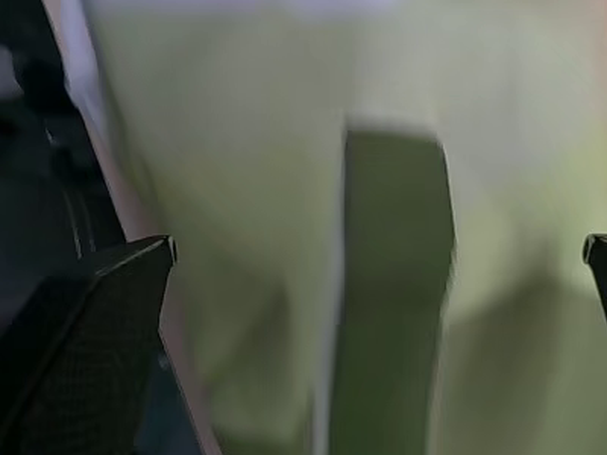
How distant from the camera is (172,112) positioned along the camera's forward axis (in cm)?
11.6

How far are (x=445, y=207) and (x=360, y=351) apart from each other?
1.23 inches

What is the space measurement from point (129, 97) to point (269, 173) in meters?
0.033

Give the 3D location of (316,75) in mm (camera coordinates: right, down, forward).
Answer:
(2, -29, 112)

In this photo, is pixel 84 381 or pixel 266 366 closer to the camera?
pixel 84 381

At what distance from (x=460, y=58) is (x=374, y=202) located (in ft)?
0.112

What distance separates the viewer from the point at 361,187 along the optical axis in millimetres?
111

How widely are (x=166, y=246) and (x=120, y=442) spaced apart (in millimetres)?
32

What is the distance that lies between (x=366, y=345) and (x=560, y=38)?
0.258ft

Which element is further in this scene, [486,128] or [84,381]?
[486,128]

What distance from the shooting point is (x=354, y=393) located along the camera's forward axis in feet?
0.367

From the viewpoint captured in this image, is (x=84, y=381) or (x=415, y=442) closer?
(x=84, y=381)

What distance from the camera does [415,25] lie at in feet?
0.376

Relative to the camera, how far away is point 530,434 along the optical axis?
0.113m

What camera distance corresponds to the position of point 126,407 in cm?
8.4

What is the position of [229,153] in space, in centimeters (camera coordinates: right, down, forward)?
(-1.4, -1.4, 11.4)

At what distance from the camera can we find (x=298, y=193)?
0.111m

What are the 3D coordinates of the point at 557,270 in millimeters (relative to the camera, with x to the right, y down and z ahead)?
(49, 8, 113)

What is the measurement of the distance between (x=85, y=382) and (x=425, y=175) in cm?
6.8

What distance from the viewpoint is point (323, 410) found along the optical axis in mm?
112

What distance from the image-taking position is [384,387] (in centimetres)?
11.1
